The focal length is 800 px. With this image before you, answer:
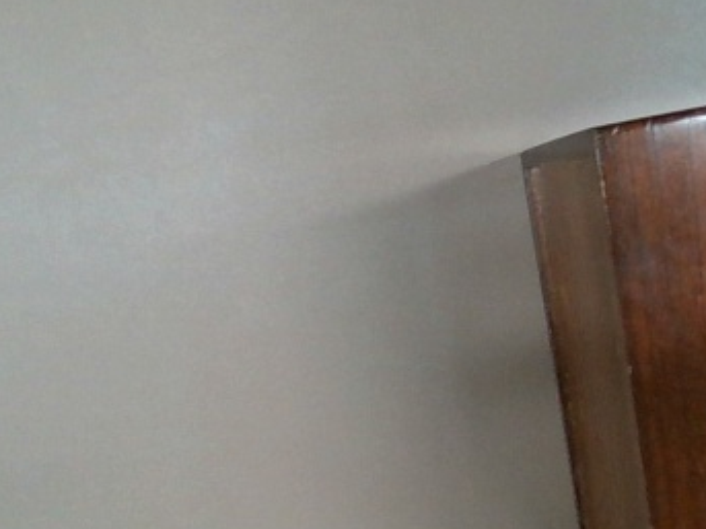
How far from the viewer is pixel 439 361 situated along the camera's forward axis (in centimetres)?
58.8

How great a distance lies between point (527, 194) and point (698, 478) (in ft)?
0.829

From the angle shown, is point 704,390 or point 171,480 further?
point 171,480

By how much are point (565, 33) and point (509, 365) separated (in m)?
0.239

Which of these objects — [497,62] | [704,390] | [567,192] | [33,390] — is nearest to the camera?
[704,390]

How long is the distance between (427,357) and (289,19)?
26.1 centimetres

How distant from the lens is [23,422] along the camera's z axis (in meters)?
0.608

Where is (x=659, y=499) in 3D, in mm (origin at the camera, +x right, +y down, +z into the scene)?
(148, 113, 374)

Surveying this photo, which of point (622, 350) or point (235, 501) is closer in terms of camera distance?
point (622, 350)

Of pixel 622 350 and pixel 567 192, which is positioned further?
pixel 567 192

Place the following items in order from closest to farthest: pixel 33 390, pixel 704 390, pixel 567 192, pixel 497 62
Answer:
pixel 704 390, pixel 567 192, pixel 497 62, pixel 33 390

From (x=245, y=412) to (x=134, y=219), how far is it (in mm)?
165

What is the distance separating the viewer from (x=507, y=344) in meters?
0.585

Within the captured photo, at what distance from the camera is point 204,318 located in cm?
59.5

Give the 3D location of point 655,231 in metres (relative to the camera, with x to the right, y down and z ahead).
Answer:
(0.139, -0.015, 0.365)

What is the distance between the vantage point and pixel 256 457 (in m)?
0.601

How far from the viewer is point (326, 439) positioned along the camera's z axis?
59.7 centimetres

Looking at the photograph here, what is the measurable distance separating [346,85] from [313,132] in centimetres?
4.1

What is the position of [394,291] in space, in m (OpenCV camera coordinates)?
(0.030, 0.020, 0.586)

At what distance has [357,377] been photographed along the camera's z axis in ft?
1.943

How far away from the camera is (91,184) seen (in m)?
0.591

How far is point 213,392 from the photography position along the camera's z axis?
59.9 centimetres

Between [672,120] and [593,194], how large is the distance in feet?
0.158
